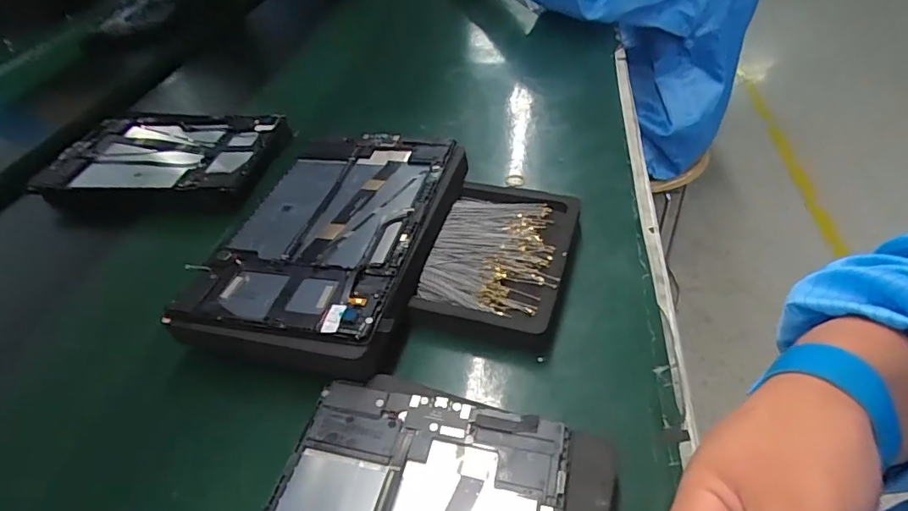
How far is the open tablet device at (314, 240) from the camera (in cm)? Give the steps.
Edge pixels: (161, 321), (463, 150)
Physical size ≈ 27.8 cm
Size in the image = √((463 - 161)² + (321 - 150)²) = 347 px
Focal length ≈ 510 px
Depth = focal length × physical size / size in the image = 510 × 27.8 / 347 = 40.9 cm
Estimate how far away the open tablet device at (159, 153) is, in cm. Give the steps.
Edge pixels: (28, 190), (290, 132)
Physical size ≈ 30.3 cm
Size in the image = √((290 - 28)² + (190 - 132)²) = 268 px
Depth = focal length × physical size / size in the image = 510 × 30.3 / 268 = 57.7 cm
